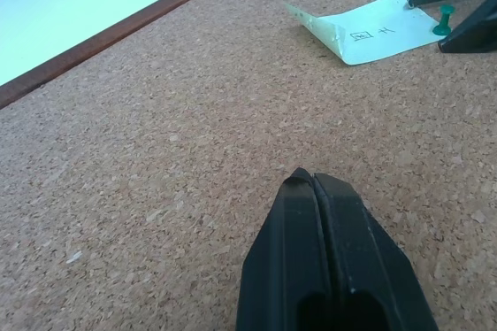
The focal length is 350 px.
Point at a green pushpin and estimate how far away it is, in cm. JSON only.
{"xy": [440, 30], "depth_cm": 16.5}
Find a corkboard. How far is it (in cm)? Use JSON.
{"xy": [146, 161], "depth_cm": 13.0}
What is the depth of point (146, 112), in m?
0.151
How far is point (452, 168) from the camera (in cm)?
11.1
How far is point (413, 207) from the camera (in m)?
0.103
